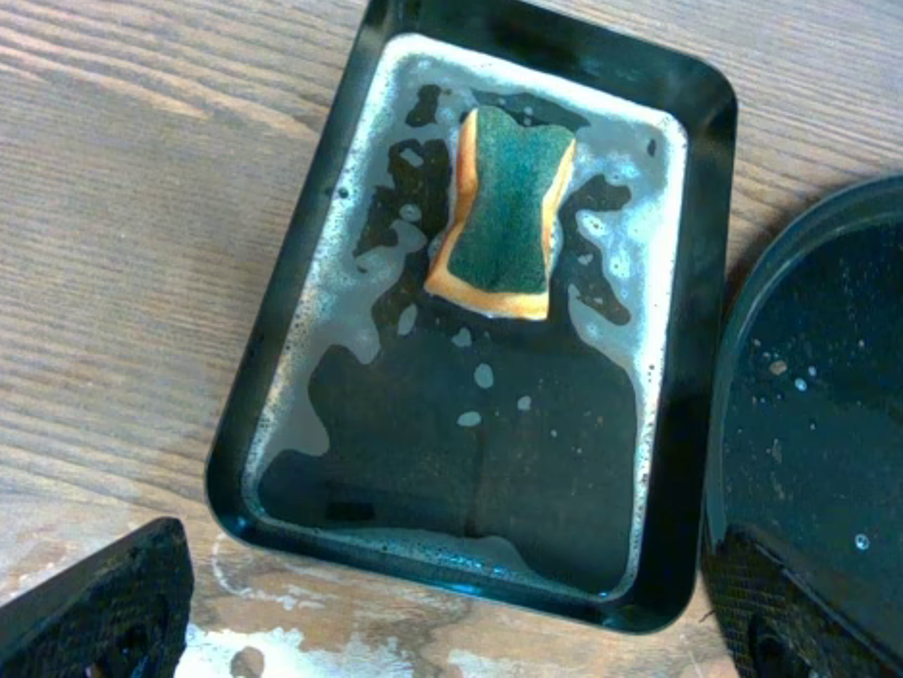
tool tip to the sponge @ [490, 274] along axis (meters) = 0.183
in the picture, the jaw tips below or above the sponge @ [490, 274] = below
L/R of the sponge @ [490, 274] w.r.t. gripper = right
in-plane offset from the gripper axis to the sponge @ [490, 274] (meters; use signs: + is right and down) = [0.016, 0.024]
